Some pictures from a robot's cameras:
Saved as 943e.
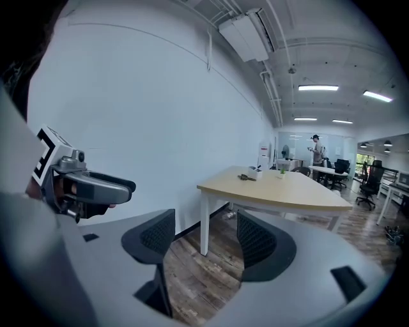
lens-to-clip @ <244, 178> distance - 77.0cm.
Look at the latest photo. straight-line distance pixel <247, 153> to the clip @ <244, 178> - 150.7cm.
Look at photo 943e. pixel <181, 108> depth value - 83.4cm.
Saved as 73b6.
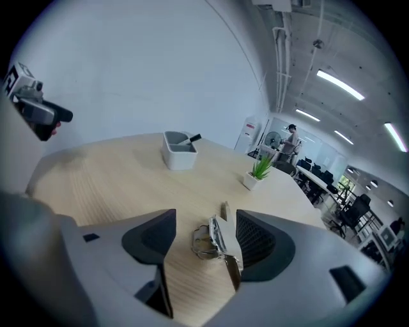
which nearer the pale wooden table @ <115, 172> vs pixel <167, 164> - The pale wooden table @ <115, 172>.
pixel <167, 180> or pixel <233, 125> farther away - Pixel <233, 125>.
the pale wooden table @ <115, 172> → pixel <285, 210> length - 52.1cm.
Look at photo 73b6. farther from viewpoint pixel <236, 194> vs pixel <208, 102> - Pixel <208, 102>.
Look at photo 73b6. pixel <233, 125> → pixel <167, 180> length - 187.1cm.
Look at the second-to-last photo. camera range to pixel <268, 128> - 386.0cm.
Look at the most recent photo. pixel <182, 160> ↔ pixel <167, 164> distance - 5.6cm.
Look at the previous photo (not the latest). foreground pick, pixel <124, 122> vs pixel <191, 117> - Pixel <124, 122>.
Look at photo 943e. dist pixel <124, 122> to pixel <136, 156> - 25.5cm.
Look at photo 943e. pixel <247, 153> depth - 208.5cm.
